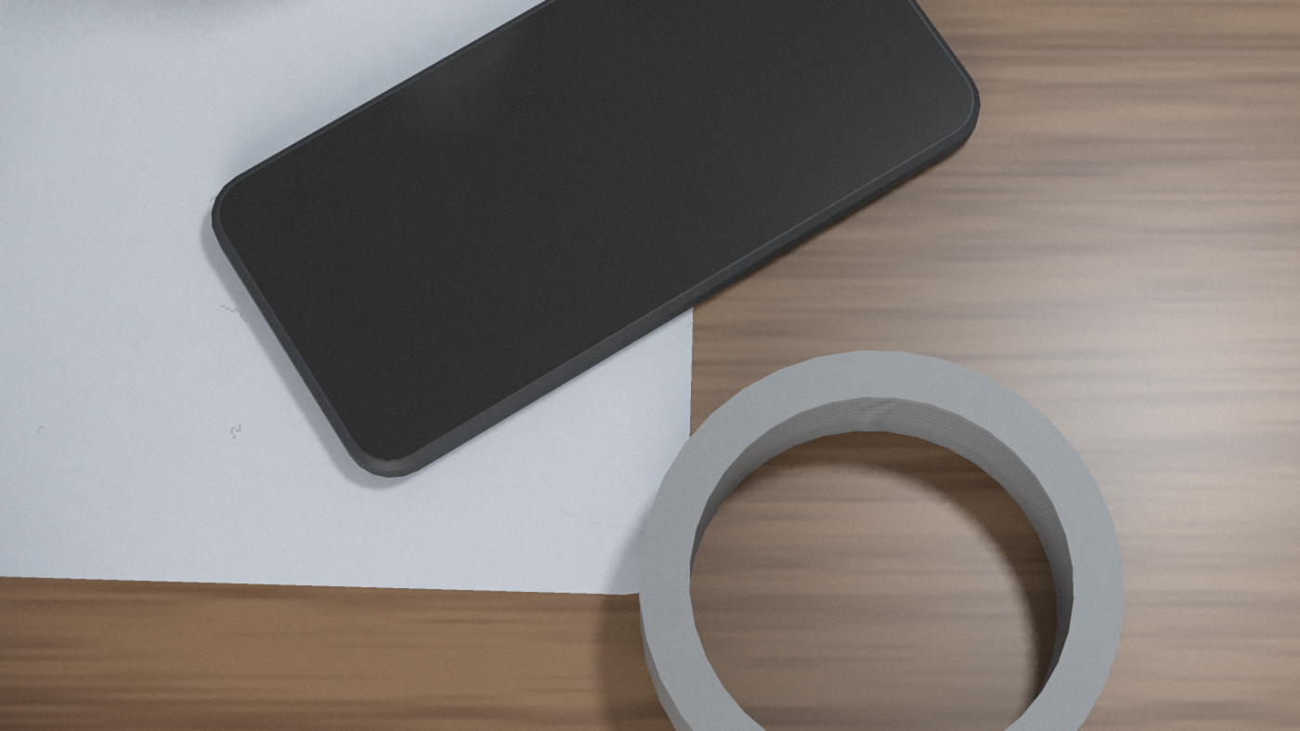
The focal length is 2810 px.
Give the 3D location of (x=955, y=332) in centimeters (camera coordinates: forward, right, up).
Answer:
(59.6, 6.5, 0.7)

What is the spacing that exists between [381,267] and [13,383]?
81mm

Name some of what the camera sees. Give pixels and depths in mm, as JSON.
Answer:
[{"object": "phone", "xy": [572, 197], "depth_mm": 597}]

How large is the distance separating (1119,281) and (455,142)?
145 mm

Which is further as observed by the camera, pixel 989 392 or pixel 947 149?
pixel 947 149

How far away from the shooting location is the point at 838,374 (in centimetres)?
56.8

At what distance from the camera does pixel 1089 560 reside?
0.556 metres

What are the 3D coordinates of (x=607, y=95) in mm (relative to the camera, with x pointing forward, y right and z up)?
(604, -9, 58)

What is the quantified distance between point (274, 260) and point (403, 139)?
38 millimetres

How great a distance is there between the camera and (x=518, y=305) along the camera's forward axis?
589 millimetres

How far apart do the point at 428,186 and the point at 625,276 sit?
0.153ft

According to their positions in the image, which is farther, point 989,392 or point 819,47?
point 819,47

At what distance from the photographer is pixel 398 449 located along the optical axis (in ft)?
1.901

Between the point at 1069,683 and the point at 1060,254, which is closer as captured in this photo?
the point at 1069,683

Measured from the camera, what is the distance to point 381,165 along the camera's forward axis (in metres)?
0.599

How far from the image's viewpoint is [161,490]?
1.921 ft

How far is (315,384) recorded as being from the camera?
584 mm

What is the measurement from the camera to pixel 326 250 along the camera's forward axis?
1.946ft
